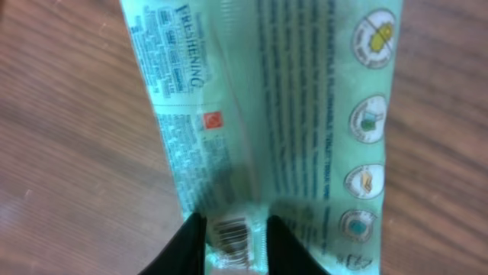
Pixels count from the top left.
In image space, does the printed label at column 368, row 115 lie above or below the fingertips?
above
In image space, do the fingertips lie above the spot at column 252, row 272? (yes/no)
yes
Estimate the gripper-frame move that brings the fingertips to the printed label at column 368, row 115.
right 4.8 centimetres, up 4.0 centimetres, forward 1.6 centimetres
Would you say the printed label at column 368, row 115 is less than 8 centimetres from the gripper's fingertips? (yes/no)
yes
